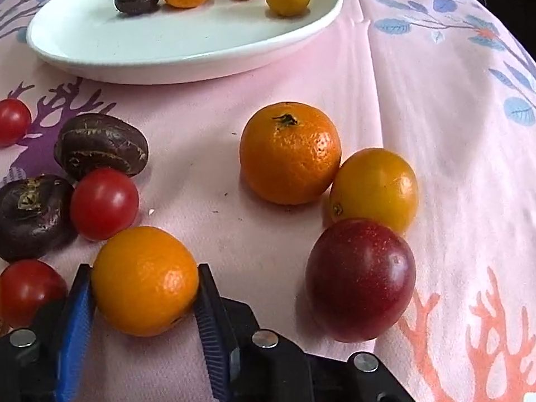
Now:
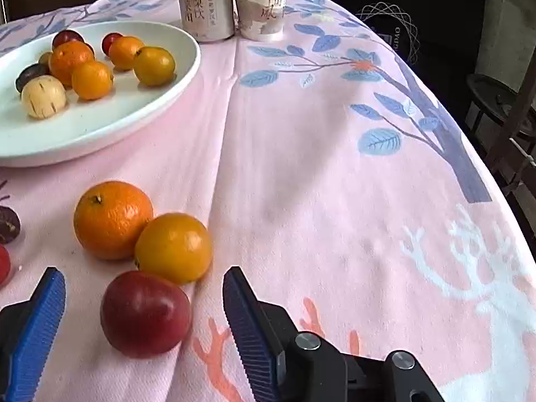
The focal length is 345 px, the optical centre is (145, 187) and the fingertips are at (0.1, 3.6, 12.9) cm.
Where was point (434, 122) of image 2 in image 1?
out of view
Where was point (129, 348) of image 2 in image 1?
[351, 324]
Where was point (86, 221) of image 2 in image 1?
[271, 148]
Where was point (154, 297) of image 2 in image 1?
[387, 255]
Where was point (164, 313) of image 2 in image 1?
[398, 276]
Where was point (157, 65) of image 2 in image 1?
out of view
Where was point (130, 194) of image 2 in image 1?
[323, 119]
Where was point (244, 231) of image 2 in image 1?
[428, 182]
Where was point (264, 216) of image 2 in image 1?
[442, 168]
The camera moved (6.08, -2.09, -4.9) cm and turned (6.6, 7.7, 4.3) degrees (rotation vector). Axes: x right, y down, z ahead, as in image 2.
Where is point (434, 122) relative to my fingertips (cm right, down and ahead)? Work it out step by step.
In image 1: out of view, so can't triangulate
Estimated depth ≈ 20.8 cm
Right of the camera ≈ 24.0 cm
Down from the camera ≈ -5.4 cm
From the fingertips = (right, down, depth) − fingertips = (24.0, -5.4, 20.8) − (0.1, 3.6, 12.9) = (23.9, -9.0, 7.9) cm
Between the fingers? no
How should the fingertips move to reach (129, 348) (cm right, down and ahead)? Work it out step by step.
In image 1: (351, 324)
Lens distortion: too large to triangulate
Estimated depth ≈ 13.5 cm
Right of the camera ≈ -0.7 cm
Down from the camera ≈ 6.8 cm
From the fingertips = (right, down, depth) − fingertips = (-0.7, 6.8, 13.5) − (0.1, 3.6, 12.9) = (-0.8, 3.2, 0.6) cm
Between the fingers? no
